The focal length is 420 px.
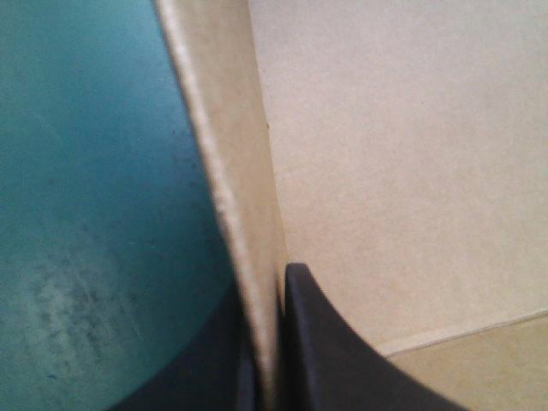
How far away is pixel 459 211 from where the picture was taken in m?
0.199

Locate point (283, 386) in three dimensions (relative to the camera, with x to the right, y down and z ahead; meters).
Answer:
(0.003, 0.044, 0.092)

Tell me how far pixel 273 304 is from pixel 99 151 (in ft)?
0.412

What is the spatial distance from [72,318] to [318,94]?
153 millimetres

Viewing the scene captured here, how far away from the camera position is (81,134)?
0.624ft

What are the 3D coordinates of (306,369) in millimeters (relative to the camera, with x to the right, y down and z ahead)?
(6, 30, 69)

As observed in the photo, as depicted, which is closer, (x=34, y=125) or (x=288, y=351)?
(x=288, y=351)

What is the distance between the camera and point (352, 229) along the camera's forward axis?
0.197 meters

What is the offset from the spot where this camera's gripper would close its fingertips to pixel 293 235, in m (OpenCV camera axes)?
(0.009, -0.008, 0.074)

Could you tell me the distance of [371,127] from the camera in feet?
0.639

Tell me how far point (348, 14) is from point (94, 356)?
0.638ft

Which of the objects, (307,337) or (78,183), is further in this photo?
(78,183)

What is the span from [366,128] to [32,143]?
149 mm

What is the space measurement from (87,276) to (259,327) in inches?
5.45

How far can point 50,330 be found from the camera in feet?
0.644

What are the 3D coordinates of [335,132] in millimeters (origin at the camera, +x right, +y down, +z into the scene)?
(30, -24, 195)

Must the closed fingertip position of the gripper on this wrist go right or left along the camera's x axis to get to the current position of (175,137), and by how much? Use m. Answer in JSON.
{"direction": "left", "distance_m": 0.045}

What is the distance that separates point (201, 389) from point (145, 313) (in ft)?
0.478

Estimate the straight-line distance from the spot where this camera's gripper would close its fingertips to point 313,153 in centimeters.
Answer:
9.0

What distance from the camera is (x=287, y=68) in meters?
0.192

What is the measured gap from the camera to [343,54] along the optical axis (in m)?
0.193

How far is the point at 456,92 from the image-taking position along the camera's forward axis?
19.6 cm

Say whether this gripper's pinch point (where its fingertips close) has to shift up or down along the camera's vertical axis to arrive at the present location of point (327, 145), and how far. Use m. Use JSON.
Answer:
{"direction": "up", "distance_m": 0.049}

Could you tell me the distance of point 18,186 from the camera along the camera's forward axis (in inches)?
7.52

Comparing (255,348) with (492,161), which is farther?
(492,161)
